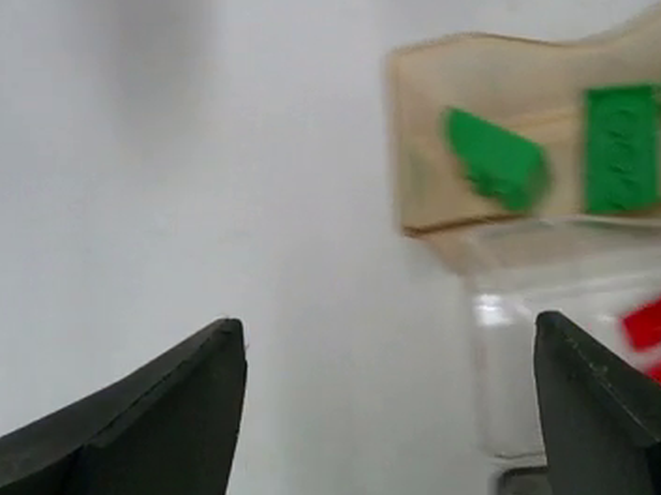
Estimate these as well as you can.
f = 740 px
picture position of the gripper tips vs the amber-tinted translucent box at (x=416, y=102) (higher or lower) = lower
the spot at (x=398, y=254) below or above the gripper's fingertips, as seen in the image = above
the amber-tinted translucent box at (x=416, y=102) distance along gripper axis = 6.3 in
